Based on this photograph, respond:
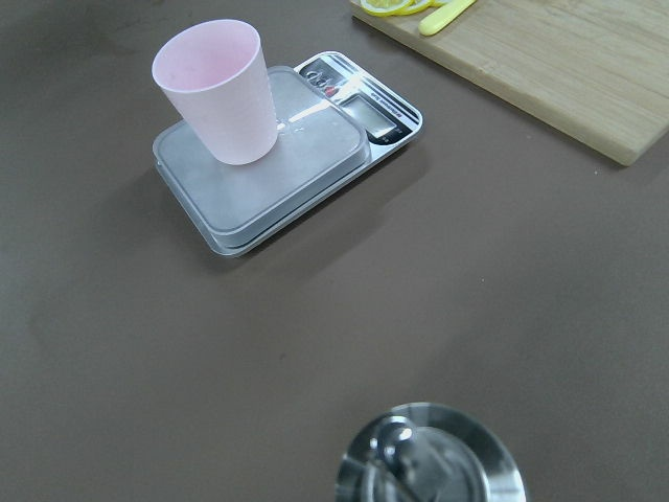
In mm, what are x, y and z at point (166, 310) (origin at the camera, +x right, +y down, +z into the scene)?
(-130, 47, 371)

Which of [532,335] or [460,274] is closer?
[532,335]

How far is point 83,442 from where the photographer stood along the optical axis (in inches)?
12.86

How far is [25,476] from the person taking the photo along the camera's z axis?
1.054 feet

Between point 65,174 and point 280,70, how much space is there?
0.237 meters

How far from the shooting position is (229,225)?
1.168 ft

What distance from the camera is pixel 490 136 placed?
404 millimetres

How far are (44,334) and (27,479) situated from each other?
108mm

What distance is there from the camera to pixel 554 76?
0.403 metres

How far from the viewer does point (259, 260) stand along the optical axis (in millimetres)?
380

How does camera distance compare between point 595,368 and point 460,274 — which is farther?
point 460,274

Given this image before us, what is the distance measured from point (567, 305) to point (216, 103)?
0.869 feet

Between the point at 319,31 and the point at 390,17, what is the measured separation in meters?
0.082

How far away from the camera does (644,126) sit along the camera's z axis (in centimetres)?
36.1

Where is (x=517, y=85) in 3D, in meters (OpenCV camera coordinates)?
(0.153, -0.138, 0.406)

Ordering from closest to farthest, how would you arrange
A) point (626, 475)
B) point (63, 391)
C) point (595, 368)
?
point (626, 475) → point (595, 368) → point (63, 391)

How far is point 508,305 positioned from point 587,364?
0.058 m

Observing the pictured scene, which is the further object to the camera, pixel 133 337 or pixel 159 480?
pixel 133 337

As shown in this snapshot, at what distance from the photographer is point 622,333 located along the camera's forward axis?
0.301 meters

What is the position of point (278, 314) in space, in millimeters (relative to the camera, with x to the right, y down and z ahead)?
(-42, 47, 352)

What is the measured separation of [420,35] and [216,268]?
29.2 centimetres

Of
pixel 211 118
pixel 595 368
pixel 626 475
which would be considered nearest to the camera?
pixel 626 475

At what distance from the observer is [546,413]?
285 mm
